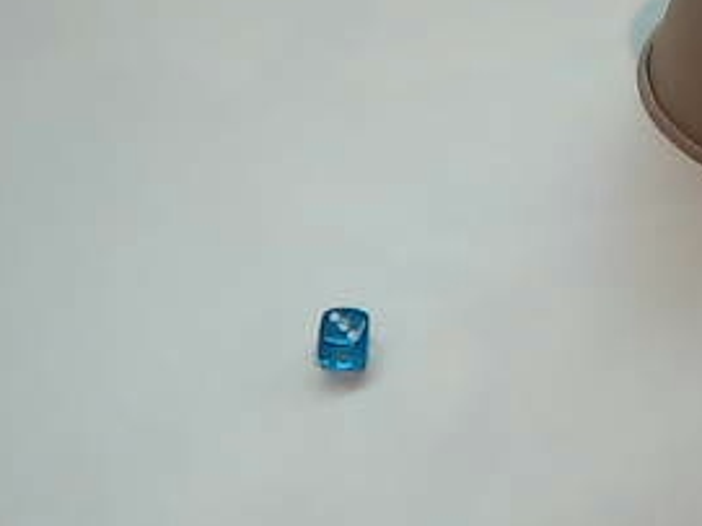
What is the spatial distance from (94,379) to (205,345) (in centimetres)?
2.7

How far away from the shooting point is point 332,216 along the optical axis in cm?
30.8

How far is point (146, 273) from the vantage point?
11.78 inches

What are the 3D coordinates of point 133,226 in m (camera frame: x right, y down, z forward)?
(-0.057, -0.010, 0.307)

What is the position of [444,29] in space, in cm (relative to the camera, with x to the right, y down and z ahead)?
(2.8, -6.9, 34.6)

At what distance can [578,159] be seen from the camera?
31.7 cm

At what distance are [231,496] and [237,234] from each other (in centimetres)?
7.2

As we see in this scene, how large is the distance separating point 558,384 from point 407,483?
0.04m

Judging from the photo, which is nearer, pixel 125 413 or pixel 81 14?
pixel 125 413

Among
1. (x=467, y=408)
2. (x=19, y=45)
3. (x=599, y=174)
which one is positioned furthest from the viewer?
(x=19, y=45)

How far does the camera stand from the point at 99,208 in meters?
0.31

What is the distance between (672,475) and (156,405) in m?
0.12

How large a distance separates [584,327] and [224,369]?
88 mm

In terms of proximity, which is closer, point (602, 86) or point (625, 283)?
point (625, 283)

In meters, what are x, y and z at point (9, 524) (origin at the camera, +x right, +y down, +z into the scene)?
(-0.075, 0.057, 0.262)

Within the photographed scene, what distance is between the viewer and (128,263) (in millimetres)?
301

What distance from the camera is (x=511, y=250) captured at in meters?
0.30

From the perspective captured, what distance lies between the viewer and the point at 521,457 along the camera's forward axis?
0.879 ft

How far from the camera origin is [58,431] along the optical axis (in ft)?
0.90

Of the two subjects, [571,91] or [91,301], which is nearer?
[91,301]

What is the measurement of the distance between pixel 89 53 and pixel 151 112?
32 mm

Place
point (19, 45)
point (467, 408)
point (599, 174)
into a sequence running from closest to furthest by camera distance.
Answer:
point (467, 408) < point (599, 174) < point (19, 45)

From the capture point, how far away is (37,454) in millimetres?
271
